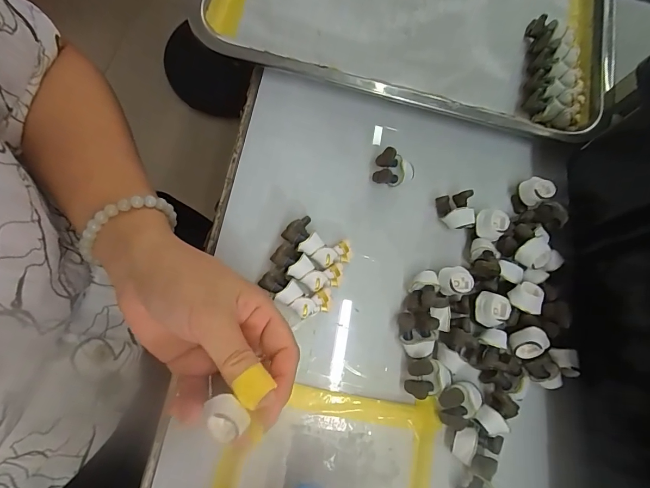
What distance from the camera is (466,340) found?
246 mm

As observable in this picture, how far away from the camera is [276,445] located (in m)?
0.24

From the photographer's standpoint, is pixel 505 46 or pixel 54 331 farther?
pixel 505 46

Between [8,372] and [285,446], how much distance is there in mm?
159

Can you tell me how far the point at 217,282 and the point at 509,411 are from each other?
0.20 m

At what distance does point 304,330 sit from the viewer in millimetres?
260

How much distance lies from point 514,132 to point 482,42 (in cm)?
8.6

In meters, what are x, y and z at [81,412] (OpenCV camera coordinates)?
(-0.175, 0.120, 0.264)

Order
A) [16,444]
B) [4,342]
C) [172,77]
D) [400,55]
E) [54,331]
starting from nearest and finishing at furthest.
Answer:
[4,342]
[54,331]
[16,444]
[400,55]
[172,77]

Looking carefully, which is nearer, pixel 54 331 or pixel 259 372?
pixel 259 372

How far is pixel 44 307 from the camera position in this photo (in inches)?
8.17

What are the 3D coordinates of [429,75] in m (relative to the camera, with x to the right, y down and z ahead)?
(0.088, -0.142, 0.320)

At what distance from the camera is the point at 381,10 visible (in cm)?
31.5

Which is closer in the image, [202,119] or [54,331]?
[54,331]

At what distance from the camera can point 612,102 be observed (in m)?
0.32

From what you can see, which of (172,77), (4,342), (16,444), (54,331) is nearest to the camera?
(4,342)

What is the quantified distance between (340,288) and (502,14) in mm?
287

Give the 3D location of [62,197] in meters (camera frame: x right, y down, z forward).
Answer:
(-0.173, -0.031, 0.243)

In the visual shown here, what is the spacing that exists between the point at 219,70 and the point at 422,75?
1011 millimetres

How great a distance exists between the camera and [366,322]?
0.27 meters

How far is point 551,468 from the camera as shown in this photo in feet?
0.86

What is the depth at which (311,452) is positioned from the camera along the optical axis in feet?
0.78

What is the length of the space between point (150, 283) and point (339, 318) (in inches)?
4.96
